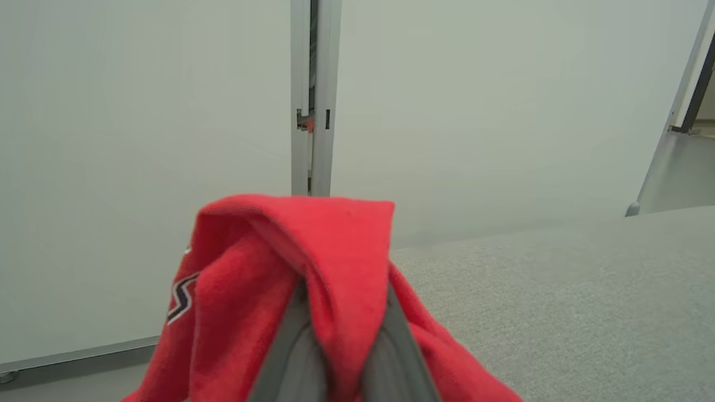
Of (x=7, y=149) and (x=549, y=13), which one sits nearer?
(x=7, y=149)

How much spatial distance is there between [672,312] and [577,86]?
0.631 metres

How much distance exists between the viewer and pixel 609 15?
0.864 m

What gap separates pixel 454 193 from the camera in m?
0.875

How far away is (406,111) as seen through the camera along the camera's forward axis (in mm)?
752

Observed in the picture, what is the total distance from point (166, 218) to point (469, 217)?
2.122 feet

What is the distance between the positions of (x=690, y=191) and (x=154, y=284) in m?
2.807

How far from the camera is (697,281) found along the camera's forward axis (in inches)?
18.85

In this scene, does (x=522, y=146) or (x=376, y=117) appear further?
(x=522, y=146)

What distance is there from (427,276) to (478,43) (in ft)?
1.672

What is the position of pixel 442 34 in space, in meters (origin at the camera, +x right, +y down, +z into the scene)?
(0.153, -0.300, 0.723)

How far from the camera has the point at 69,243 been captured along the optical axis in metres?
0.589

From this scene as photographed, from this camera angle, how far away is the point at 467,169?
34.06 inches

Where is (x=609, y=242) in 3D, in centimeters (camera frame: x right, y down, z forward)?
(35.7, 6.0, 57.0)

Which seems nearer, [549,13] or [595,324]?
[595,324]

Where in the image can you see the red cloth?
[307,259]

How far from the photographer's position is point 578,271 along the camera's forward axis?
48.6 cm

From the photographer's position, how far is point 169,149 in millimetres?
605
